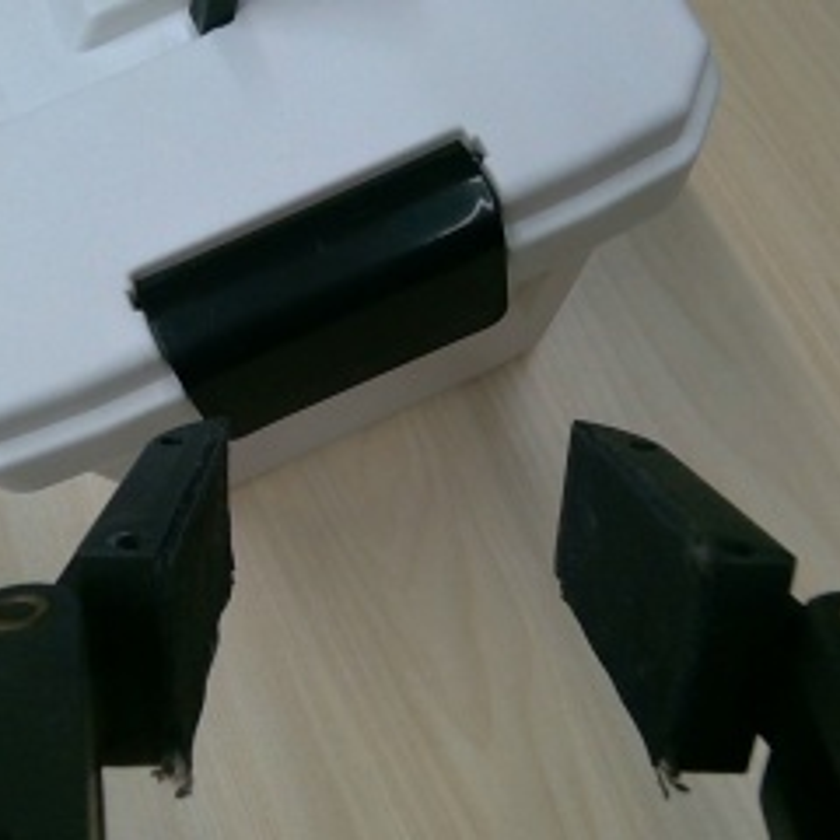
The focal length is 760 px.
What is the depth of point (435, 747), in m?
0.251
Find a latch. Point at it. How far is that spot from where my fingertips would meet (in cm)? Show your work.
Where the fingertips would meet: at (381, 464), depth ≈ 11.2 cm
Latch: at (334, 295), depth ≈ 14.0 cm
Forward = object depth - fingertip depth = 14.0 - 11.2 = 2.8 cm
Right of the fingertips ≈ -0.6 cm
Down from the fingertips ≈ -2.9 cm
Distance = √(forward² + right² + down²) = √(2.8² + (-0.6)² + (-2.9)²) = 4.1 cm
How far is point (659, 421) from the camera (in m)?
0.272
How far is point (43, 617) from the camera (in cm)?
6.7
